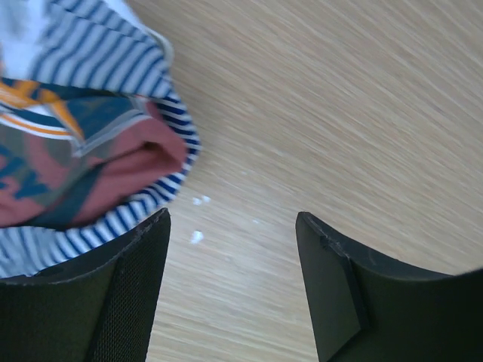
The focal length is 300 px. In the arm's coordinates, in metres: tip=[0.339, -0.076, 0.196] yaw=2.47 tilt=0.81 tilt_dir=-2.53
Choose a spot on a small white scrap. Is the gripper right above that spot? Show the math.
Small white scrap: at (197, 237)
Where the gripper would land: (188, 182)
Error right in the image ≈ 0.009 m
Error up in the image ≈ -0.062 m
Image right, in the arm's axes = (cos(yaw), sin(yaw)) = (cos(2.47), sin(2.47)) = (-0.783, 0.622)
Image up, in the arm's axes = (-sin(yaw), cos(yaw)) = (-0.622, -0.783)
Move = error right × image right + error up × image up = 0.009 × (-0.783, 0.622) + (-0.062) × (-0.622, -0.783) = (0.032, 0.054) m
Target = tip + move = (0.339, -0.076) + (0.032, 0.054) = (0.371, -0.022) m
Length of the move = √(0.032² + 0.054²) = 0.063 m
Lined up (within 0.02 m)? 0.063 ≥ 0.02, so no
